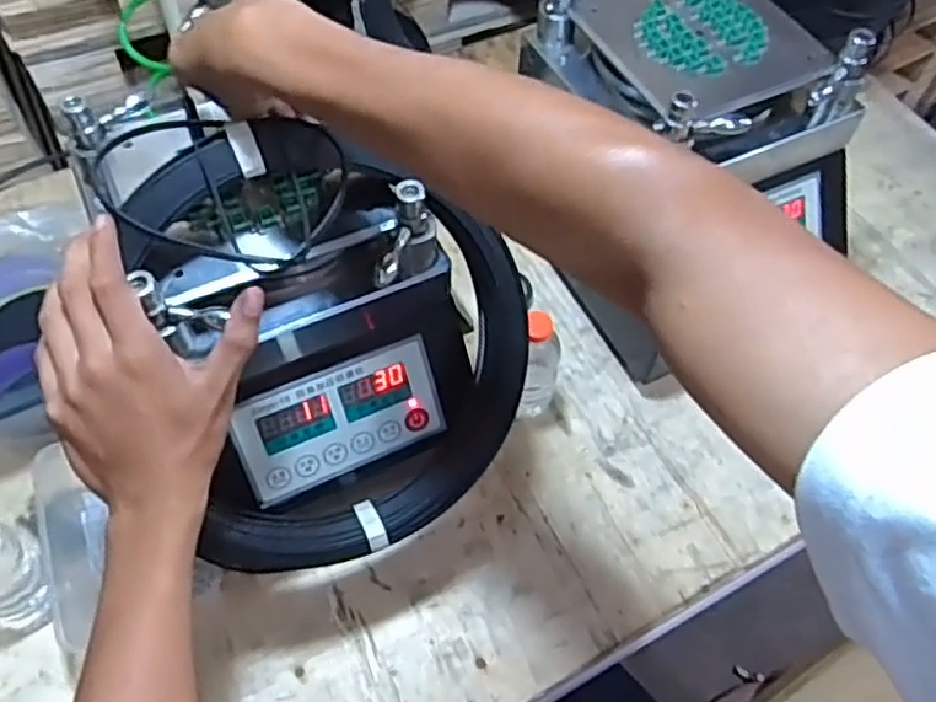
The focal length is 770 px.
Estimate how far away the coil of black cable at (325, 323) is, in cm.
54.9
